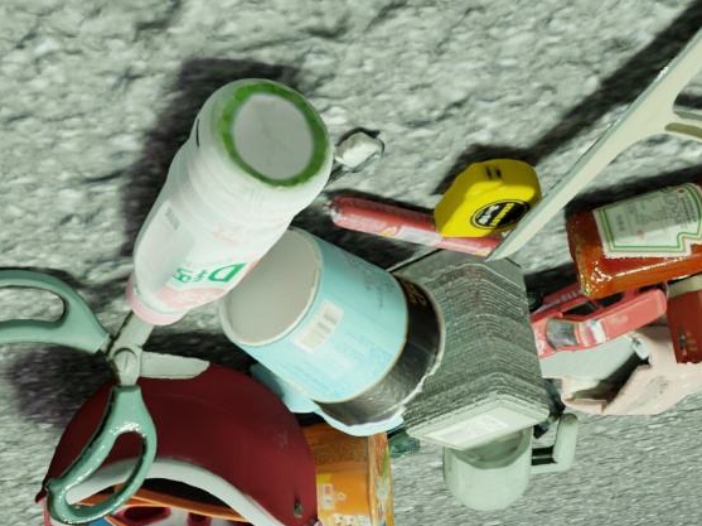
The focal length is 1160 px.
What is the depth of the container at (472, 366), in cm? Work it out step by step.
Endpoints: (468, 254), (468, 448)
Real span ≈ 13.4 cm
Span in pixels = 448 - 254 = 194 px
Depth = focal length * real span / span in pixels = 1160 * 13.4 / 194 = 80.1 cm
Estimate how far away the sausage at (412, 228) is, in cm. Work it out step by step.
Endpoints: (324, 205), (494, 247)
Real span ≈ 10.8 cm
Span in pixels = sqrt((494 - 324)^2 + (247 - 205)^2) = 175 px
Depth = focal length * real span / span in pixels = 1160 * 10.8 / 175 = 71.6 cm
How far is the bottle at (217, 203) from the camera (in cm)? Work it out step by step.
Endpoints: (305, 98), (127, 302)
Real span ≈ 14.5 cm
Span in pixels = sqrt((305 - 127)^2 + (302 - 98)^2) = 271 px
Depth = focal length * real span / span in pixels = 1160 * 14.5 / 271 = 62.1 cm
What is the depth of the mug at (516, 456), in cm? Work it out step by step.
Endpoints: (446, 485), (576, 444)
Real span ≈ 12.4 cm
Span in pixels = sqrt((576 - 446)^2 + (485 - 444)^2) = 136 px
Depth = focal length * real span / span in pixels = 1160 * 12.4 / 136 = 105.8 cm
